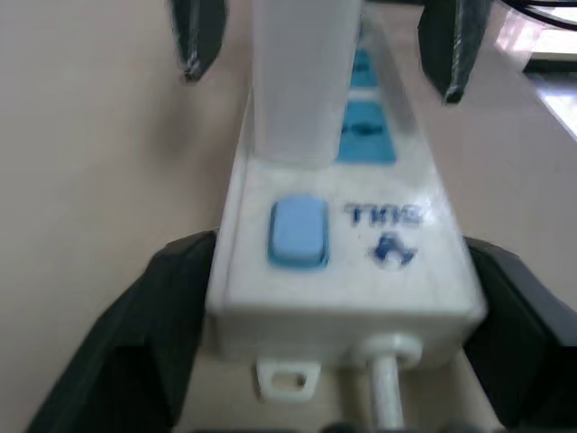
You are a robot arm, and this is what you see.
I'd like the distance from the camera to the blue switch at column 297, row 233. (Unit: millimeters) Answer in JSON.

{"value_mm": 80}

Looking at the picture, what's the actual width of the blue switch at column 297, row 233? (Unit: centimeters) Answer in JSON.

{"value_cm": 1.3}

